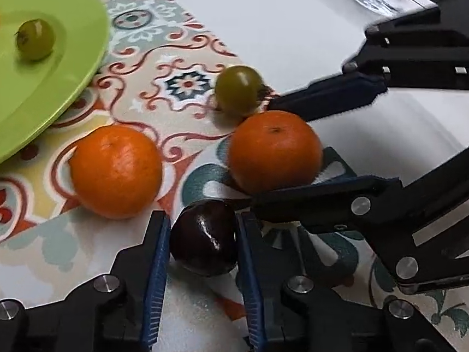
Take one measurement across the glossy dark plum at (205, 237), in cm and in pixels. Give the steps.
Real size ~ 2.9 cm
Edge pixels: (198, 274), (214, 198)
Apparent size = sqrt((214 - 198)**2 + (274 - 198)**2) = 78 px
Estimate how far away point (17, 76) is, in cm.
19.8
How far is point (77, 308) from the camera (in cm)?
6.7
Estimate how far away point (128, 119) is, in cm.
18.0
